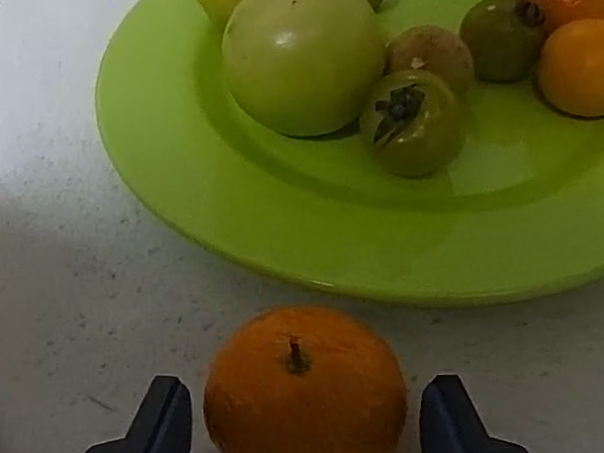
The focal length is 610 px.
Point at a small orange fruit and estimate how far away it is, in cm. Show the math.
Pixel: (304, 396)
Endpoints: (204, 402), (405, 402)
Span in pixels = 405 - 204 = 201 px
Real span ≈ 3.9 cm
Depth = focal length × real span / span in pixels = 610 × 3.9 / 201 = 11.8 cm
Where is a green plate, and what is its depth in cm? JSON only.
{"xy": [546, 200], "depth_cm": 16.0}
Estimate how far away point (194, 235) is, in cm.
15.2
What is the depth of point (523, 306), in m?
0.153
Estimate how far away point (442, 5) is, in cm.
23.6
